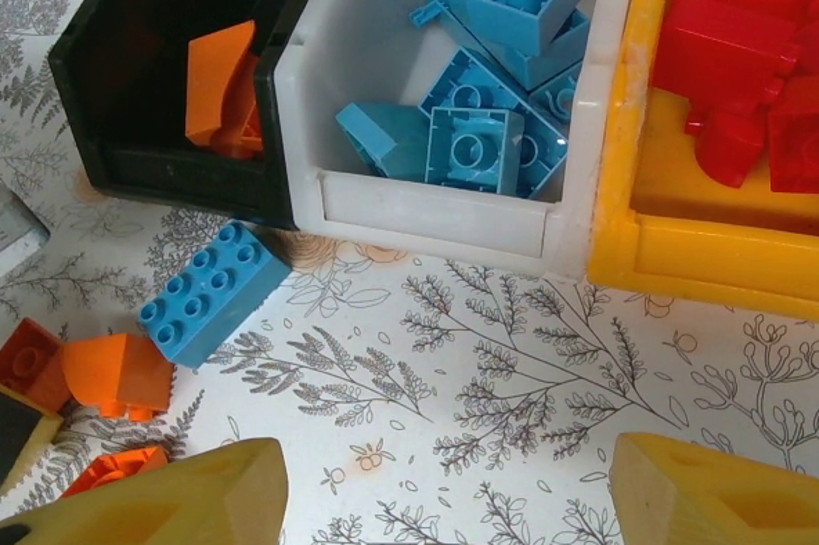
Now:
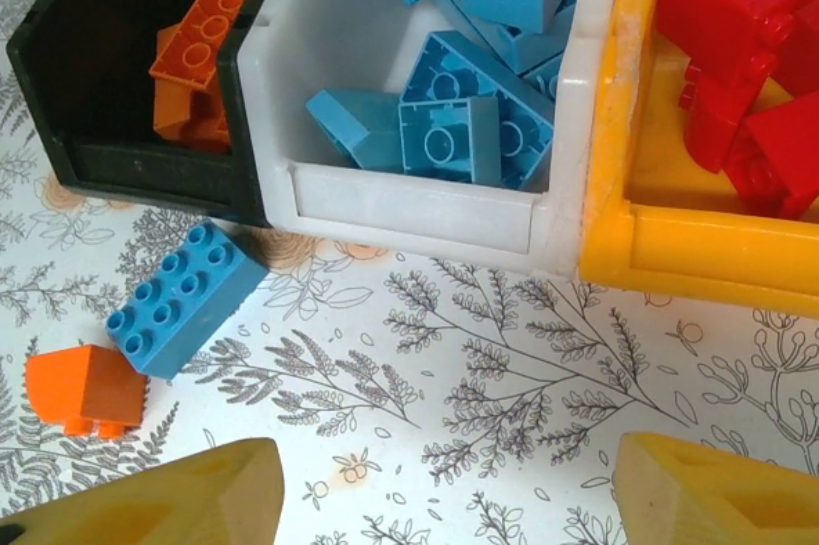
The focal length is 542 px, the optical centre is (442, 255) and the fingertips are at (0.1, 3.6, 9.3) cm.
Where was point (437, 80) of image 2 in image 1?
[458, 92]
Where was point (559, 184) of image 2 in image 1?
[571, 195]
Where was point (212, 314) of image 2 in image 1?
[238, 308]
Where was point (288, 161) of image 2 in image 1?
[317, 169]
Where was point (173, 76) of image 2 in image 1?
[203, 88]
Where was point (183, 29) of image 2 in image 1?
[214, 42]
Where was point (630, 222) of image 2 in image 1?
[635, 230]
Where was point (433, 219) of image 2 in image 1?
[453, 224]
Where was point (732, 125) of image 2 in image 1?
[728, 142]
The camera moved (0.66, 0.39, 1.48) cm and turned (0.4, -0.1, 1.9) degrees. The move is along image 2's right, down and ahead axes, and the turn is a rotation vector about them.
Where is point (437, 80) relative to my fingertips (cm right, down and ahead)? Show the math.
Same point in image 1: (458, 92)
Lens distortion: small
Corrected for the turn = (458, 92) rotated by (-0.4, 0.1, -1.9) degrees = (454, 96)
Shift in x = 454 - 437 = 17 px
Pixels from centre = 454 - 442 = 12 px
Depth = (focal length * move right - pixels from centre * move ahead) / shift = (542 * 0.66 - 12 * 1.48) / 17 = (357.72 - 17.76) / 17 = 339.96 / 17 = 20.0 cm
Right of the camera = (x - centre x) * depth / focal length = (437 - 442) * 20.0 / 542 = -0.2 cm
Down from the camera = (y - centre y) * depth / focal length = (80 - 255) * 20.0 / 542 = -6.5 cm
From the fingertips = (right, down, depth) - fingertips = (-0.2, -6.5, 20.0) - (0.1, 3.6, 9.3) = (-0.3, -10.1, 10.7) cm
Would the fingertips close on that exact spot? no
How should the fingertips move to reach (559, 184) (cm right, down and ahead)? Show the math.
Same point in image 1: (571, 195)
Lens distortion: small
Corrected for the turn = (571, 195) rotated by (-0.4, 0.1, -1.9) degrees = (570, 195)
Shift in x = 570 - 559 = 11 px
Pixels from centre = 570 - 442 = 128 px
Depth = (focal length * move right - pixels from centre * move ahead) / shift = (542 * 0.66 - 128 * 1.48) / 11 = (357.72 - 189.44) / 11 = 168.28 / 11 = 15.3 cm
Right of the camera = (x - centre x) * depth / focal length = (559 - 442) * 15.3 / 542 = 3.3 cm
Down from the camera = (y - centre y) * depth / focal length = (184 - 255) * 15.3 / 542 = -2.0 cm
From the fingertips = (right, down, depth) - fingertips = (3.3, -2.0, 15.3) - (0.1, 3.6, 9.3) = (3.2, -5.6, 6.0) cm
Would the fingertips close on that exact spot? no
